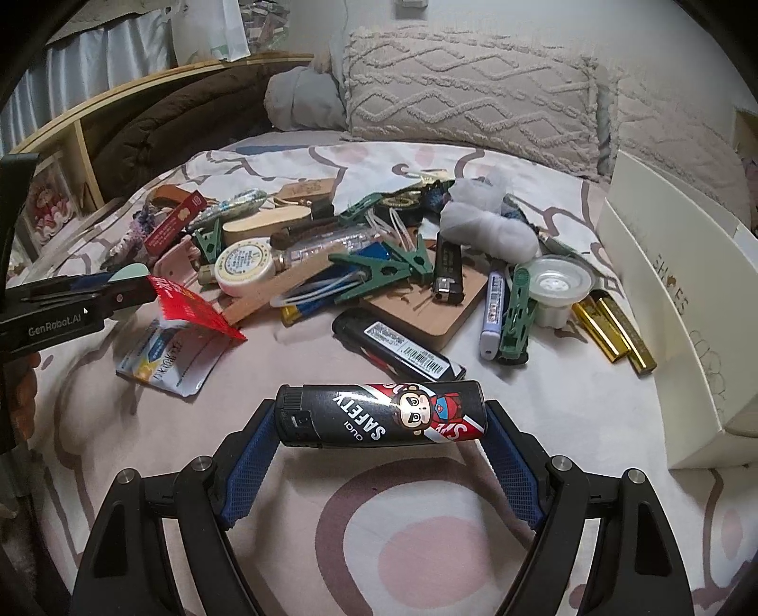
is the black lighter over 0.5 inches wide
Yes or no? Yes.
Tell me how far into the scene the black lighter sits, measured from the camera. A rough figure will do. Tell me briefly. Maybe 4 inches.
